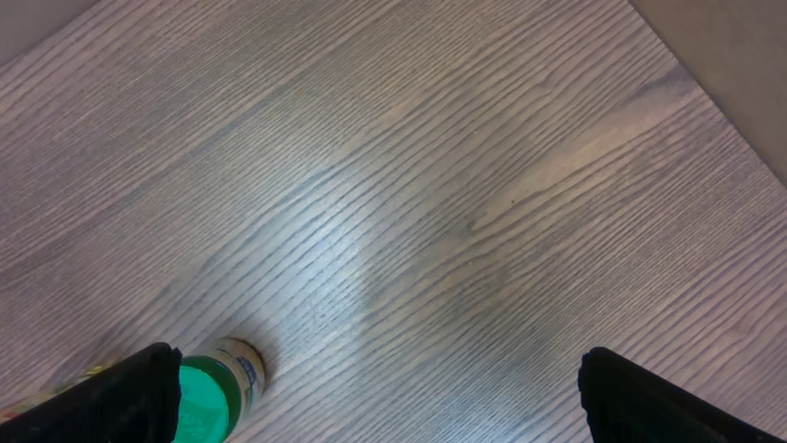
vertical error from the gripper axis to the green cap, wrist view - 0.15 m down
tool-frame planar fingertip move to the green-lidded jar - 0.12 m left, then 0.14 m down
the green cap depth along approach from the jaw tips - 0.11 m
tool tip to the green-lidded jar along axis - 0.13 m
